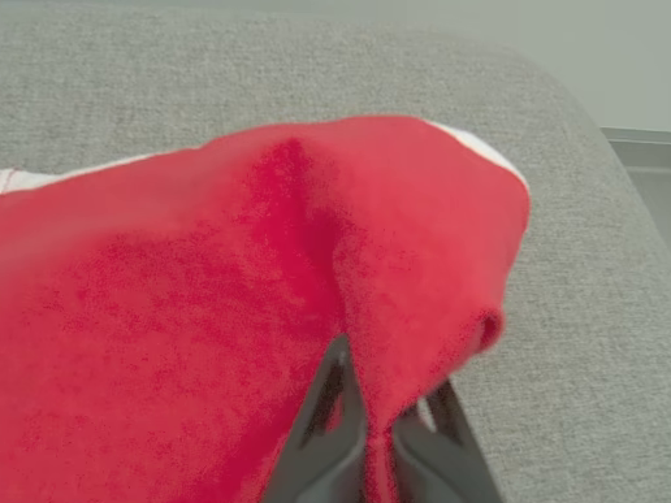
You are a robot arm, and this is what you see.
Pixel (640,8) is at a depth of 22.1 inches.
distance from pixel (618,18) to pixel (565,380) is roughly 18.6 inches
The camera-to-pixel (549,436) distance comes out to 7.7 inches.
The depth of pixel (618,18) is 22.4 inches.
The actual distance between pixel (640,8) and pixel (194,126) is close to 19.0 inches.
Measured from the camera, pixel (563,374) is 8.1 inches away.
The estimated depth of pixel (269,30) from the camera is 10.8 inches.
